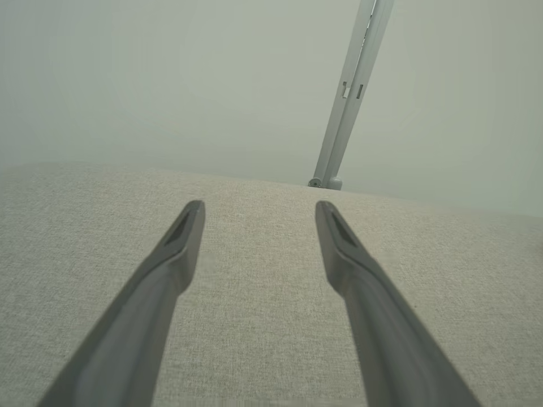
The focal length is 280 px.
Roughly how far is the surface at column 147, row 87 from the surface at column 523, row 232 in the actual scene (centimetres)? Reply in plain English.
The distance of the surface at column 147, row 87 from the surface at column 523, row 232 is about 80.5 cm.
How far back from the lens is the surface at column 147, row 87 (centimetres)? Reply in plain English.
Along the camera's viewing axis, the surface at column 147, row 87 is 63.9 cm out.
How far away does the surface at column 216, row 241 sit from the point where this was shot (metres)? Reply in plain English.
The range from the camera to the surface at column 216, row 241 is 0.293 m.
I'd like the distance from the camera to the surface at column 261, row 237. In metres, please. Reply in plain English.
Seen from the camera, the surface at column 261, row 237 lies at a depth of 0.311 m.
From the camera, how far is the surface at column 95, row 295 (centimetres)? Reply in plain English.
Seen from the camera, the surface at column 95, row 295 lies at a depth of 21.6 cm.
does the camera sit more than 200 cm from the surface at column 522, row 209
No
